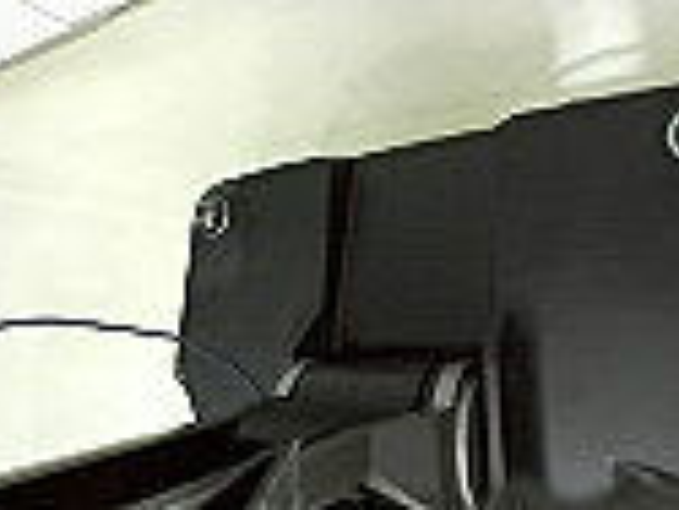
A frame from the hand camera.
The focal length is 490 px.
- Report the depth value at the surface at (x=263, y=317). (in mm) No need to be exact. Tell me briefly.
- That's 582 mm.
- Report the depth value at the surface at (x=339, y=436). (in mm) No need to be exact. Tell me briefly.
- That's 284 mm.
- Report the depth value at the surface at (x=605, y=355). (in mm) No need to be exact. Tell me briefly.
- That's 378 mm.
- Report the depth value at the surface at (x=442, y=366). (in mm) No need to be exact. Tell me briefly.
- That's 384 mm.
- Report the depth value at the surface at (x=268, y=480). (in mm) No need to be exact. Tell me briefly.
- That's 221 mm.
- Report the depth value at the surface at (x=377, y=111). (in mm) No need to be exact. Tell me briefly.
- That's 859 mm.
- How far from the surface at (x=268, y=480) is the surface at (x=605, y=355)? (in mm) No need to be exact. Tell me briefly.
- I'd say 291 mm.
